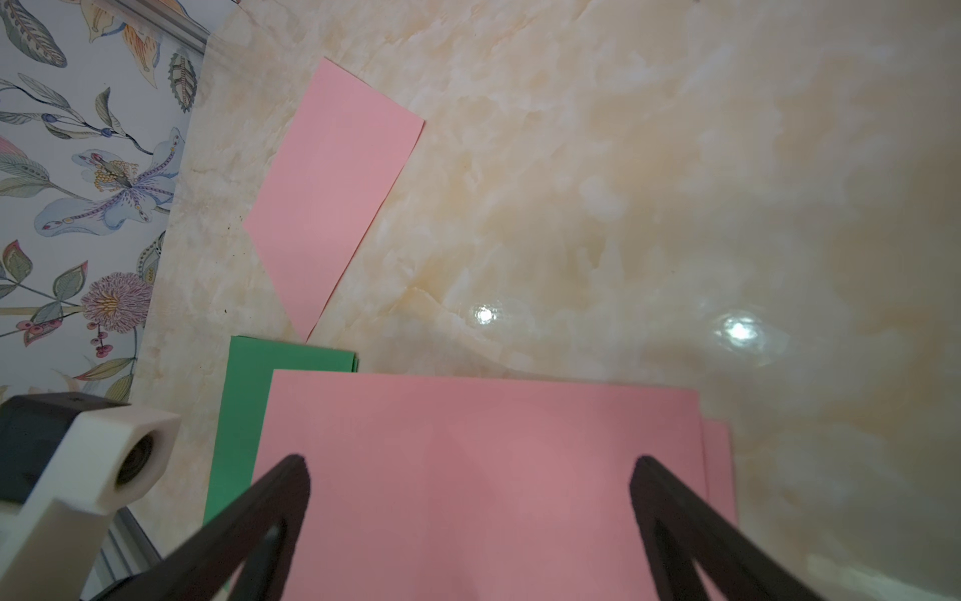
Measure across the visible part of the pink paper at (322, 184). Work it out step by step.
True span ≈ 18.7 cm
Edge pixels: (270, 278), (375, 90)
Span in the image = √((375 - 270)² + (278 - 90)²) = 215 px
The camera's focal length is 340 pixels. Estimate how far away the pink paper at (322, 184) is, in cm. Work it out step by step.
Distance = focal length × true span / span in the image = 340 × 18.7 / 215 = 29.6 cm
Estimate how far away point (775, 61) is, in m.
0.13
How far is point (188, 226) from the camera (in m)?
0.48
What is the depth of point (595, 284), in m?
0.15
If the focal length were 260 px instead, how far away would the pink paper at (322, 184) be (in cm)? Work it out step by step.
Distance = focal length × true span / span in the image = 260 × 18.7 / 215 = 22.6 cm
